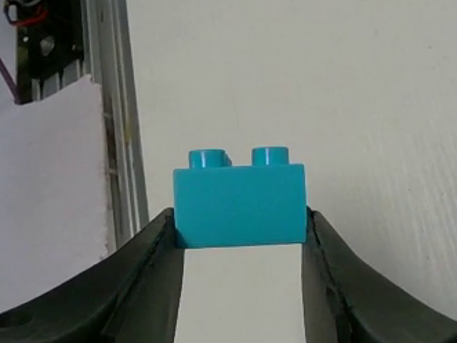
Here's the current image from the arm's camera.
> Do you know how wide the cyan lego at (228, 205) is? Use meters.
0.019 m
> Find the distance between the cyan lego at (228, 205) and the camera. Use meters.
0.129 m
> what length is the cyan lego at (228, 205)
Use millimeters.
31 mm
